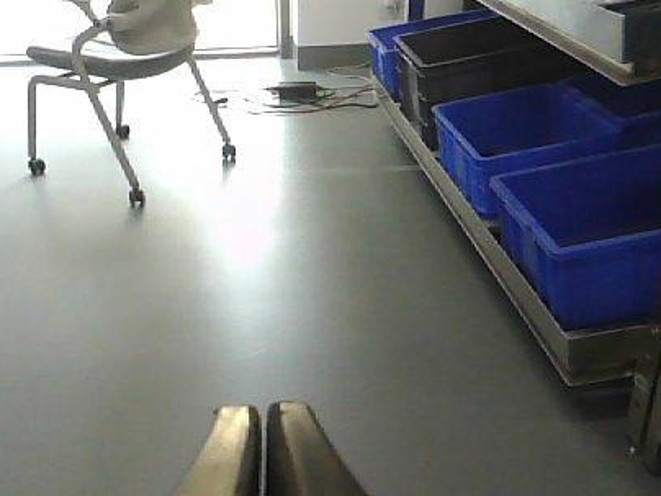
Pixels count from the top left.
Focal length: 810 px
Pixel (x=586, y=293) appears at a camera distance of 4.8 feet.
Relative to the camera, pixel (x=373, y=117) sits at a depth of 10.8 feet.
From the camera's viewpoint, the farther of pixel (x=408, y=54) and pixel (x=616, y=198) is pixel (x=408, y=54).
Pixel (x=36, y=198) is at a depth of 8.6 feet.
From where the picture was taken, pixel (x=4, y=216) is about 8.2 feet away.
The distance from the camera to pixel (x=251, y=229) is 7.9 feet.
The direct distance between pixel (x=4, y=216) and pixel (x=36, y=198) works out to 0.5 feet.
